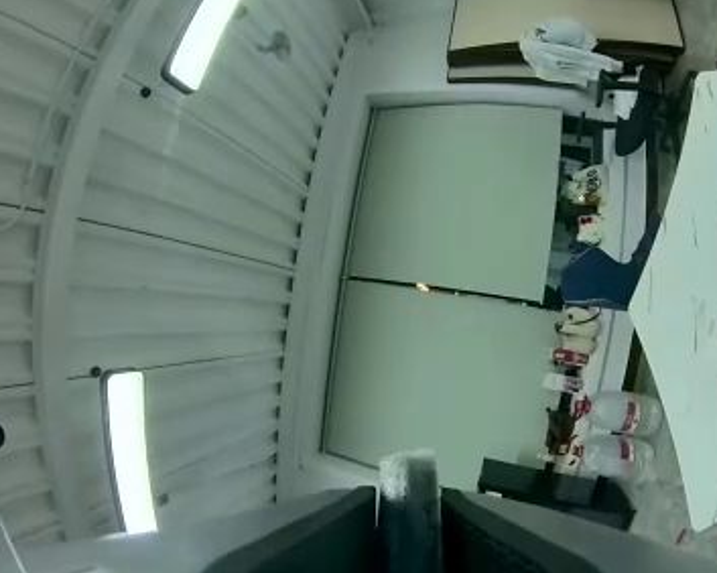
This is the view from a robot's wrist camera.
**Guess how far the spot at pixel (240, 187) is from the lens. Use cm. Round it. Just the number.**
232

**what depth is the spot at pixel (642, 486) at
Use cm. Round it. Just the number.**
121

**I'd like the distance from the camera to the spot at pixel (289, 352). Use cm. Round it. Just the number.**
298

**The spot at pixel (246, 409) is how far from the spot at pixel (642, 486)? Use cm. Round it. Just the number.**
316

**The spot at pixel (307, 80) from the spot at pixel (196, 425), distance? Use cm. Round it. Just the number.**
308

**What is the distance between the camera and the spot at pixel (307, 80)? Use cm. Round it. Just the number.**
276

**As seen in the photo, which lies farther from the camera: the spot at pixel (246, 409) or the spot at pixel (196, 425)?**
spot at pixel (246, 409)

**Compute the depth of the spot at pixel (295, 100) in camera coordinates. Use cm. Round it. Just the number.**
269

